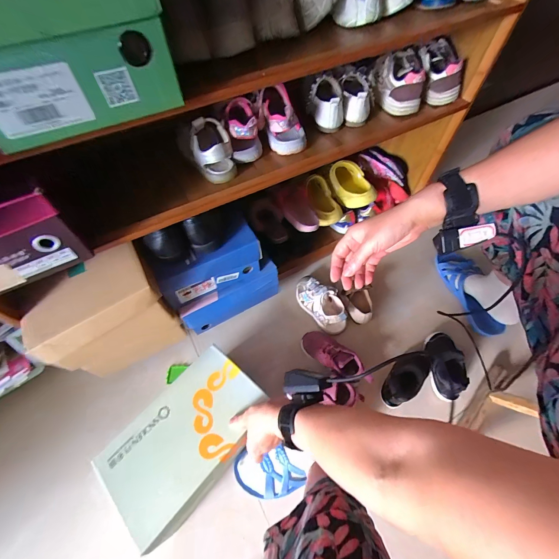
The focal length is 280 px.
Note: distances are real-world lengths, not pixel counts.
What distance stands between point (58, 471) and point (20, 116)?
75.2 cm

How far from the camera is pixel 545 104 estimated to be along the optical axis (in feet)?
5.44

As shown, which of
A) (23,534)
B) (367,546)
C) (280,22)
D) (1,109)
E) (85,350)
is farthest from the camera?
(23,534)

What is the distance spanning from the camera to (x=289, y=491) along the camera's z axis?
1.817 feet

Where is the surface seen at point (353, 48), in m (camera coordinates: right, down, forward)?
(0.111, -0.348, 0.422)

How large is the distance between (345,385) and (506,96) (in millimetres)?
1793

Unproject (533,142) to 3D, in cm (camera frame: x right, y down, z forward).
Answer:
(28.9, -15.7, 32.0)

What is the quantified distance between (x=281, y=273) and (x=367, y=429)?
0.56 metres

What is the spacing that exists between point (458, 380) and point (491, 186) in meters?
0.44

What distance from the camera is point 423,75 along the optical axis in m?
0.57

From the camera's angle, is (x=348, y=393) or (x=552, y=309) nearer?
(x=552, y=309)

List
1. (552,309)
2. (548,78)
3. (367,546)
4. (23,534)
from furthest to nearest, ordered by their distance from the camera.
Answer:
1. (548,78)
2. (23,534)
3. (552,309)
4. (367,546)

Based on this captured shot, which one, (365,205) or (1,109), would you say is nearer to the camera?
(1,109)

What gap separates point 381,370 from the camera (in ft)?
2.28

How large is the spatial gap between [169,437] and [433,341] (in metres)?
0.62

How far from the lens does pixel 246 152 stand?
1.736 feet

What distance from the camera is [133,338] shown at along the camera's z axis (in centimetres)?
55.8

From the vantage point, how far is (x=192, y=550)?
524 millimetres

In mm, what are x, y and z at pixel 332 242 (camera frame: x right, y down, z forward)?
(164, -112, 860)

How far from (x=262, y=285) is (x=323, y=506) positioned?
0.43 metres

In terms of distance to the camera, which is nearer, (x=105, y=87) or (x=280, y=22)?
(x=105, y=87)

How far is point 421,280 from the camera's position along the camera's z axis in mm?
834

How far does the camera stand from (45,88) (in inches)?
10.07
